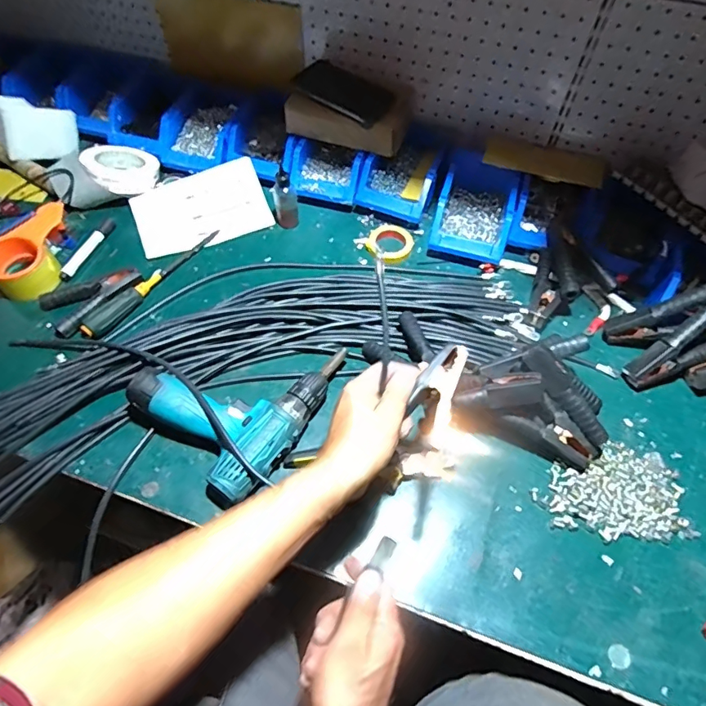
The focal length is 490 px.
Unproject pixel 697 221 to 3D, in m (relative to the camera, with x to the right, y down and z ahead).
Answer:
(0.486, -0.186, 0.684)

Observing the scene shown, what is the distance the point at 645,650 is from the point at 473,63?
798 millimetres

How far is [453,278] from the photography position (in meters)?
0.752

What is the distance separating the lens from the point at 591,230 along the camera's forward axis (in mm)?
729

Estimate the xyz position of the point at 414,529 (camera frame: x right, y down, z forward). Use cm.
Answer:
(7.0, 20.0, 55.0)

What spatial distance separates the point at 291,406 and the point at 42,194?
61.9cm

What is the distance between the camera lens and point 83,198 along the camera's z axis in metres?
0.793

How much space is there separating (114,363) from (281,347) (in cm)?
21.6

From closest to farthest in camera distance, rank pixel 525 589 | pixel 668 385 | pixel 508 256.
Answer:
pixel 525 589 < pixel 668 385 < pixel 508 256

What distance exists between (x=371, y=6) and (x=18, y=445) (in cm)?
79.0

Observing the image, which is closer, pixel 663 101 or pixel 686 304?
pixel 686 304

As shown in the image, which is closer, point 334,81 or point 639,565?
point 639,565

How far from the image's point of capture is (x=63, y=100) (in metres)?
0.878

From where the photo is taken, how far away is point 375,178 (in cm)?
81.7

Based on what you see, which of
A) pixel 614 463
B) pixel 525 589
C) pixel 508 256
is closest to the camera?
pixel 525 589

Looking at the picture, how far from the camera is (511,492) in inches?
22.67

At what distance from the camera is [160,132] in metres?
0.840

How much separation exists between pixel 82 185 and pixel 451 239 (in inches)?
23.64

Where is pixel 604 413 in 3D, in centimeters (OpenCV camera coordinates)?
(32.8, 7.8, 63.3)

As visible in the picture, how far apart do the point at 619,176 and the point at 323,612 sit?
730mm

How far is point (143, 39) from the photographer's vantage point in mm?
926

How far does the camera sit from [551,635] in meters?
0.492

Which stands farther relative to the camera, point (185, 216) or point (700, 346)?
point (185, 216)
